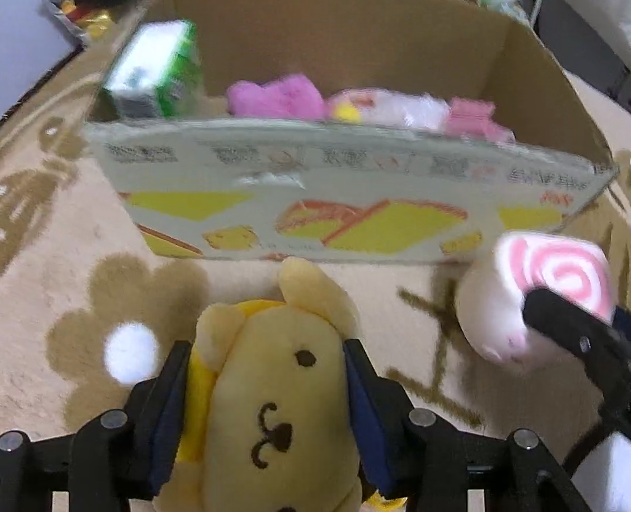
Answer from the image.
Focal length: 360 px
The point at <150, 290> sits 0.192 metres from the camera.
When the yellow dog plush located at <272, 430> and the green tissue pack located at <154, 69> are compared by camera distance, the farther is the green tissue pack.
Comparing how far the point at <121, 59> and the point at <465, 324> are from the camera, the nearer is the point at <121, 59>.
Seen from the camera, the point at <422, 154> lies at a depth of 0.125 metres.
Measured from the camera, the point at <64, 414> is 0.146 metres away.
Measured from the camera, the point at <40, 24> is 0.717 metres away.
